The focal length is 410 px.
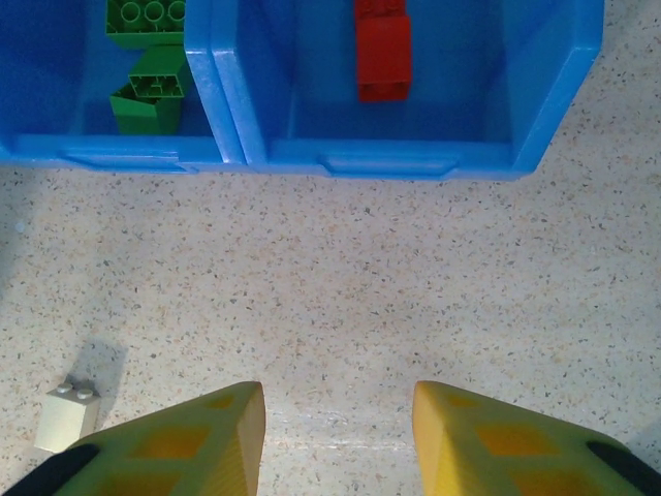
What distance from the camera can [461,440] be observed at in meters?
0.064

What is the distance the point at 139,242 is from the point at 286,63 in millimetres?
158

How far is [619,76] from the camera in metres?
0.254

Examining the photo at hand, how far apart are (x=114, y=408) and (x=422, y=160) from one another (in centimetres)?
27.1

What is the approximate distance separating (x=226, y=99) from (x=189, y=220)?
11.9cm

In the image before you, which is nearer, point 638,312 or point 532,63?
point 532,63

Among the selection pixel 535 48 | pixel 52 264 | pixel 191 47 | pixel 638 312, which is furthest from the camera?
pixel 52 264

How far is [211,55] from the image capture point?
6.54 inches

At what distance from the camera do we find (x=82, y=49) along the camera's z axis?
0.275 meters

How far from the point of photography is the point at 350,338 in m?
0.272

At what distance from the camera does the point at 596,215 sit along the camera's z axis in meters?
0.256

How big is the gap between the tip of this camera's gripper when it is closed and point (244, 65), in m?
0.146

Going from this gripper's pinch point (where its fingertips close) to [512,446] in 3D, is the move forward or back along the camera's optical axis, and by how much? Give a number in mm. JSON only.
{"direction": "back", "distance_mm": 22}

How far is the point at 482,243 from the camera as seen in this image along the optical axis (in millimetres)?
263

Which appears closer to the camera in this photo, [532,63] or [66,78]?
[532,63]

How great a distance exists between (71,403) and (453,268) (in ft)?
0.902

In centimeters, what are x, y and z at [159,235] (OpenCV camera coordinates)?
(-12.1, -1.2, 28.4)

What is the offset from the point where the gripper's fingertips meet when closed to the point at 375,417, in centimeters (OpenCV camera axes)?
(2.8, 7.7, 17.7)

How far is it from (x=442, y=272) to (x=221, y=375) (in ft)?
0.547

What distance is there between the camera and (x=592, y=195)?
0.256m

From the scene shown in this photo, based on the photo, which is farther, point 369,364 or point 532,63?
point 369,364

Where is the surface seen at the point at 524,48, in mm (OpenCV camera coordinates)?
(97, -103, 202)

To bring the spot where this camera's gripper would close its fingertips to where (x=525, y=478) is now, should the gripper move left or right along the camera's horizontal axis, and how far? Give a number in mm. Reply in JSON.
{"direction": "right", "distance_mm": 26}

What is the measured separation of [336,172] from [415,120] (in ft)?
0.225

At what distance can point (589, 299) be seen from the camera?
25.7 centimetres

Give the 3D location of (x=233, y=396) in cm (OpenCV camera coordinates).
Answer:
(-2.0, 2.9, 8.2)

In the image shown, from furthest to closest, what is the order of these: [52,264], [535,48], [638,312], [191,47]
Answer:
[52,264]
[638,312]
[535,48]
[191,47]
